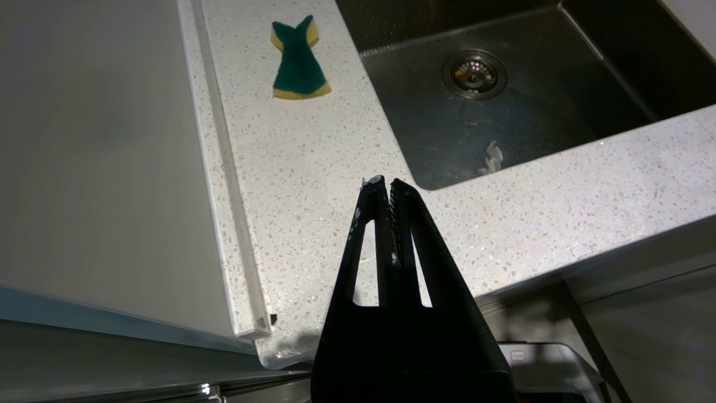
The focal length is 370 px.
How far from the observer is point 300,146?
0.35 meters

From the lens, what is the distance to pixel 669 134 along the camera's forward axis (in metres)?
0.37

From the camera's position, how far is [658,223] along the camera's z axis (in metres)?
0.33

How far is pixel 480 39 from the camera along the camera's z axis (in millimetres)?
700

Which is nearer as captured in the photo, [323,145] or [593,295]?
[323,145]

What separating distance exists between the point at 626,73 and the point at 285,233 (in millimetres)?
671

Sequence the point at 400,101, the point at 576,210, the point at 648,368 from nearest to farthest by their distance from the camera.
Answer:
the point at 576,210
the point at 400,101
the point at 648,368

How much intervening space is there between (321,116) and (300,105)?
26mm

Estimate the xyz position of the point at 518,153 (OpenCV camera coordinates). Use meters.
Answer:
(0.252, -0.075, 0.589)

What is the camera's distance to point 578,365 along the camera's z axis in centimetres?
83.5

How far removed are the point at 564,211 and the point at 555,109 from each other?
1.230 ft

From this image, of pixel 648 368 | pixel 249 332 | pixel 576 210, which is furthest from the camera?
pixel 648 368

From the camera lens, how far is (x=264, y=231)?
1.054 feet

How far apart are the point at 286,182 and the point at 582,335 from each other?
43.23 inches

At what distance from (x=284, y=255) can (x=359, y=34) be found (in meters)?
0.48

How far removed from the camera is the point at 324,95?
14.96 inches

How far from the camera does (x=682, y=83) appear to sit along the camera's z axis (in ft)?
1.86

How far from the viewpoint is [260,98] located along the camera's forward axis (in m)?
0.38

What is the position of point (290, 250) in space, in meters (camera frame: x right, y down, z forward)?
(-0.057, 0.041, 0.314)

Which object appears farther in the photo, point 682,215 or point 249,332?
point 682,215

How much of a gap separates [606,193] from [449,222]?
0.490 feet

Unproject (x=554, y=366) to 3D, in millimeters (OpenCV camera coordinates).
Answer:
(442, 371, 830)

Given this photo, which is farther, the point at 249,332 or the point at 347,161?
the point at 347,161
